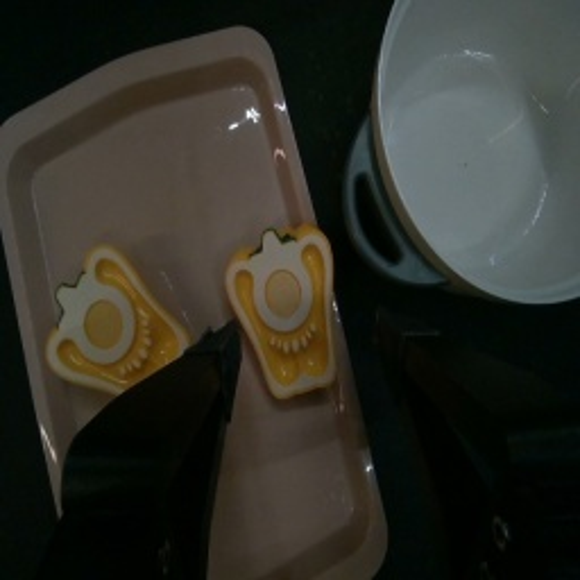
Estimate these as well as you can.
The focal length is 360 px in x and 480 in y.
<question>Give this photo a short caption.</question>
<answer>Toy pepper halves on a tray</answer>
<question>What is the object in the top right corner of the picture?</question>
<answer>It is a pot with a white inside and a grey-blue handle.</answer>
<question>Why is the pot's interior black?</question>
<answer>It isn't black; it's white.</answer>
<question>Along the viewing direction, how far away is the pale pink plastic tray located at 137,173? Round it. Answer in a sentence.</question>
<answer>The distance from the camera to the pale pink plastic tray located at 137,173 is 18 centimetres.</answer>
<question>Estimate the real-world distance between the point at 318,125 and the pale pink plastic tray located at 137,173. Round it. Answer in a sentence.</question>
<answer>The point at 318,125 and the pale pink plastic tray located at 137,173 sit about 10 centimetres from each other.</answer>
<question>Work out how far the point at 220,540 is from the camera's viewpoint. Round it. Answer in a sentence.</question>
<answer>In this image, the depth of the point at 220,540 is roughly 17 centimetres.</answer>
